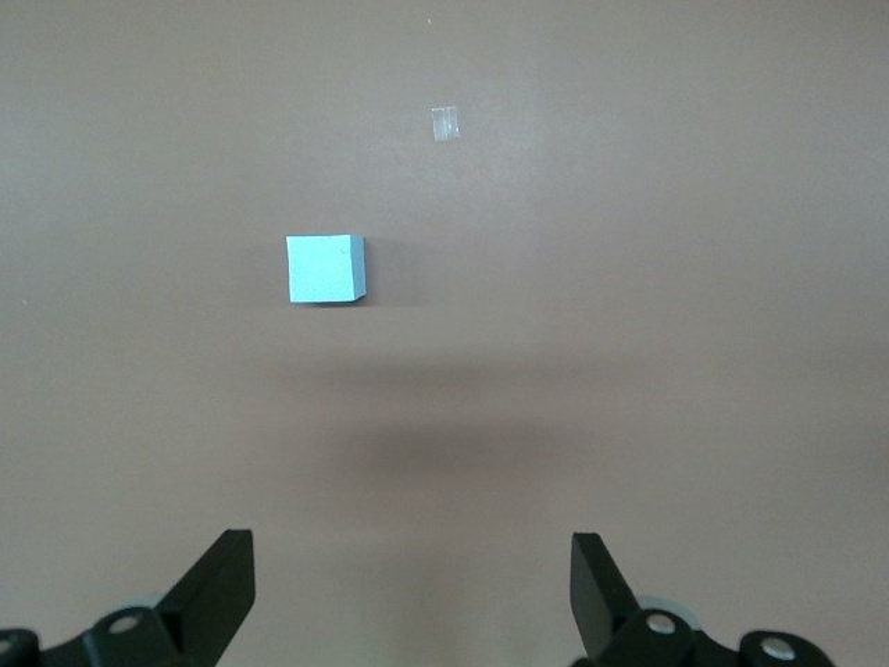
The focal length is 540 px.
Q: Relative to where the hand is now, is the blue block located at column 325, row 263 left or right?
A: left
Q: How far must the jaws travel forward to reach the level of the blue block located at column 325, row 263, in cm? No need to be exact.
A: 34
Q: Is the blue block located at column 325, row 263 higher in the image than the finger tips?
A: yes
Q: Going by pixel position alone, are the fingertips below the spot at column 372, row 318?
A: yes
